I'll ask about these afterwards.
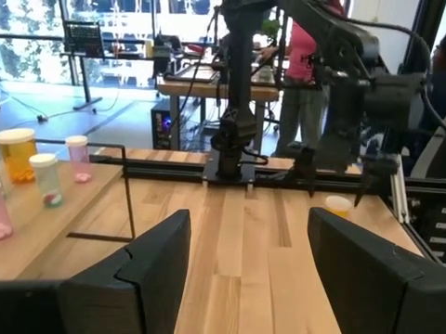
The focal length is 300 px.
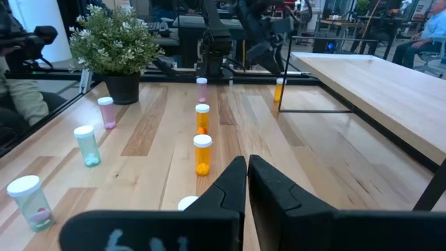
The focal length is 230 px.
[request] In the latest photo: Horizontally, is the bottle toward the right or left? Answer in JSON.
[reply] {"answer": "left"}
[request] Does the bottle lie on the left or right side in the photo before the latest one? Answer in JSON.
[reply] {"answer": "left"}
